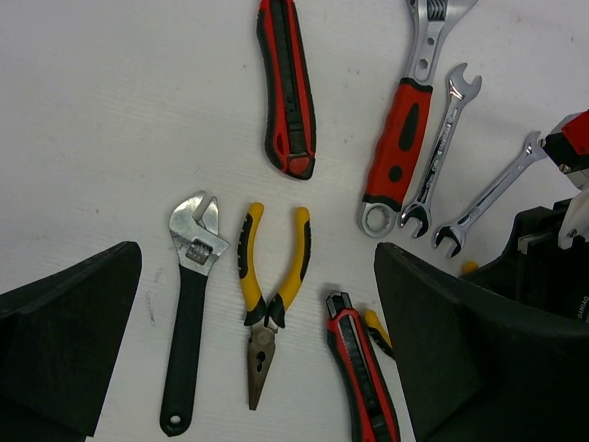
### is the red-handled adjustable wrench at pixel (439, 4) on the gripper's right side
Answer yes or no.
Yes

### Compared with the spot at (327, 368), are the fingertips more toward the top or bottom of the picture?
The fingertips are closer to the top edge than the spot at (327, 368).

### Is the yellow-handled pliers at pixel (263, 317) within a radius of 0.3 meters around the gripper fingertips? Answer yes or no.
Yes

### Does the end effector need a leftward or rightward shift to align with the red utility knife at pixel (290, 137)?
I'm going with right.

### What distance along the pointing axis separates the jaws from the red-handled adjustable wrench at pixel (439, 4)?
Looks like 0.250 meters.

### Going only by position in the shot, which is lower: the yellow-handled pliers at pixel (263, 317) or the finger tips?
The yellow-handled pliers at pixel (263, 317) is lower in the shot.

